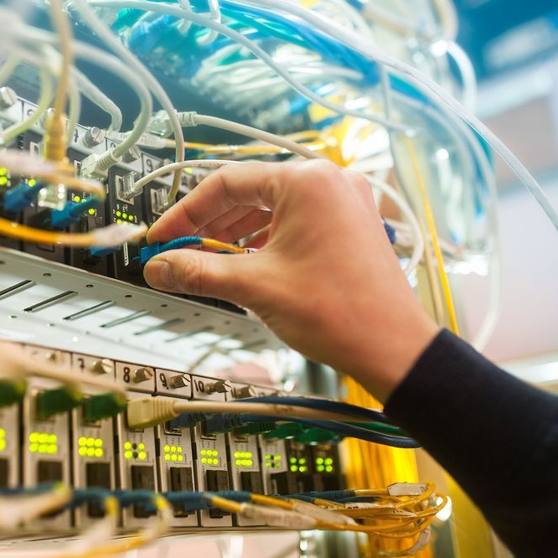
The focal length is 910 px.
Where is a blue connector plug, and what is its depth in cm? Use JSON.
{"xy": [72, 213], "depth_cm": 68.3}
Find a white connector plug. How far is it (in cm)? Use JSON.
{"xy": [278, 517], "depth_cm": 60.8}
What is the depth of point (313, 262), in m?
0.610
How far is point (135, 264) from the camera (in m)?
0.734
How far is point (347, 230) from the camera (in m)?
0.613
